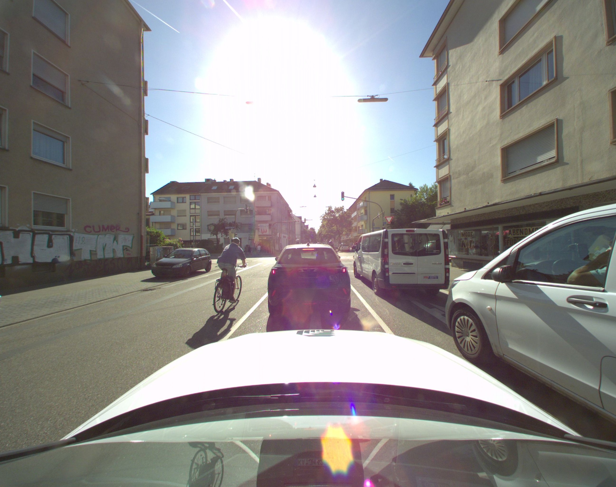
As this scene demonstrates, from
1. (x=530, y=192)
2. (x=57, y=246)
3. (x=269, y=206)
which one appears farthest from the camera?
(x=269, y=206)

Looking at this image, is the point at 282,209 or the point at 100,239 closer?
the point at 100,239

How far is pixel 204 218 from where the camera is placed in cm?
4750

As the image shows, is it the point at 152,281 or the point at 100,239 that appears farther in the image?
the point at 100,239

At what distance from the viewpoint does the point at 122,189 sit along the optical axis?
43.2 ft

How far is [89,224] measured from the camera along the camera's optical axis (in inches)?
439

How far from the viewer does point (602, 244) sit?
1677 mm

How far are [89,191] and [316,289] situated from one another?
13.3m

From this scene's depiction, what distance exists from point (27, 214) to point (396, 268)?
13487 millimetres

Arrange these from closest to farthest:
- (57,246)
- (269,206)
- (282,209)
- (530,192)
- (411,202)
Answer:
1. (530,192)
2. (57,246)
3. (411,202)
4. (269,206)
5. (282,209)

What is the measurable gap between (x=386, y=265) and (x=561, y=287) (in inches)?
171

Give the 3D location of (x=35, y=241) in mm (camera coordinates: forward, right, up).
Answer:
(8944, -10751, 28)

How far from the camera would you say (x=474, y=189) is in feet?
39.0

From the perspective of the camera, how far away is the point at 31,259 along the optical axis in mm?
8857

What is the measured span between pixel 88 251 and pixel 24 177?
3694mm

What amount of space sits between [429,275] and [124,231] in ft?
51.4

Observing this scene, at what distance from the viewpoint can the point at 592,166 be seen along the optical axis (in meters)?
6.78

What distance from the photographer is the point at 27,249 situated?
876 centimetres

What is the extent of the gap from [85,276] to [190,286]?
6531 millimetres

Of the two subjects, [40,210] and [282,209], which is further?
[282,209]

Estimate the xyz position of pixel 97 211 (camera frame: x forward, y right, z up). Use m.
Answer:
(11.62, -10.84, 1.52)

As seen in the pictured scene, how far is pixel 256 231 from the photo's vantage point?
151 ft

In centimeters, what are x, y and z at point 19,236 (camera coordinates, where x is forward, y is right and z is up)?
(845, -1072, 20)
